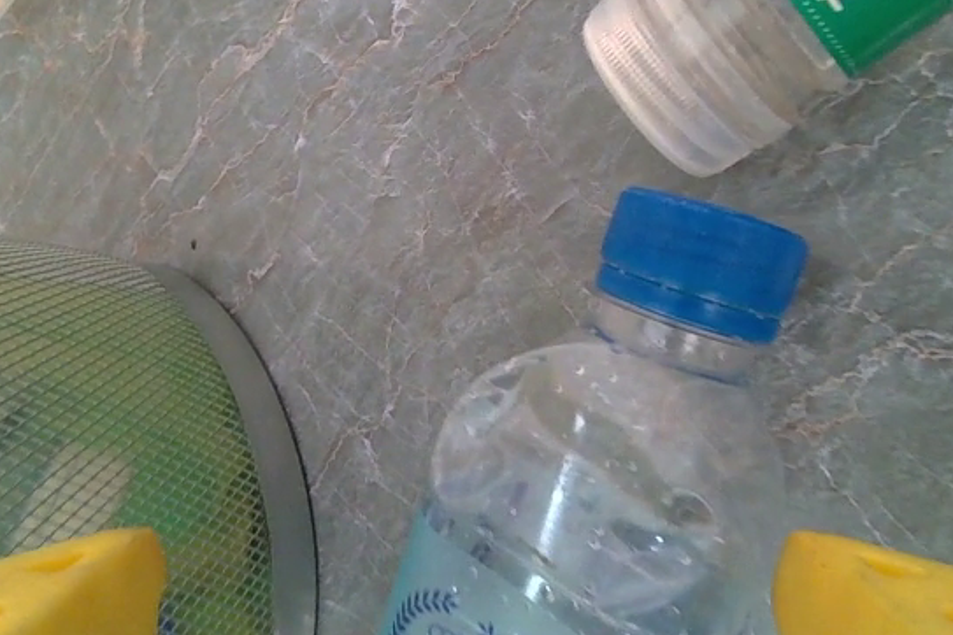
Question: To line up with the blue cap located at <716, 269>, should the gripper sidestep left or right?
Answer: Right

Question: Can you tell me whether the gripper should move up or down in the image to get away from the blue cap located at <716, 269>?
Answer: Down

